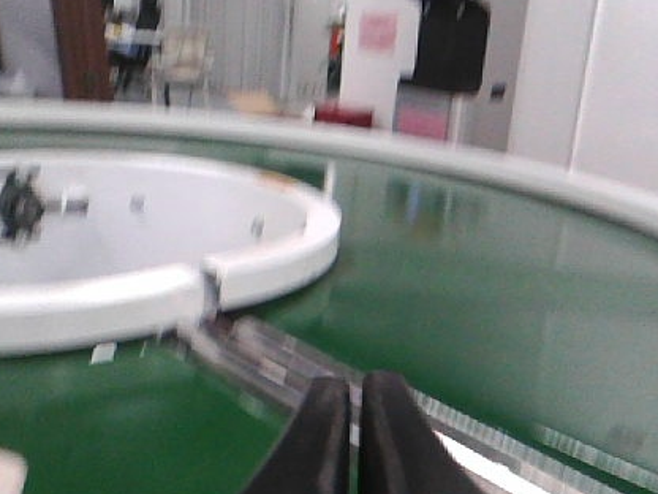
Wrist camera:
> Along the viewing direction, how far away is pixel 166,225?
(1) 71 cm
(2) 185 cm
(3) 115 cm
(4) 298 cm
3
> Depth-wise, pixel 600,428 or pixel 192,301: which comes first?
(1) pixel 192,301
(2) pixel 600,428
2
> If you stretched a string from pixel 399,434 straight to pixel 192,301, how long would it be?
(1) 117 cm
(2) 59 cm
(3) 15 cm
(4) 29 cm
2
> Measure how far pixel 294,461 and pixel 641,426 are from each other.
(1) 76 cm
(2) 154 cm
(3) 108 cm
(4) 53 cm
4
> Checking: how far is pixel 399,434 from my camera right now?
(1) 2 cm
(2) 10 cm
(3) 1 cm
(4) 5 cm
2
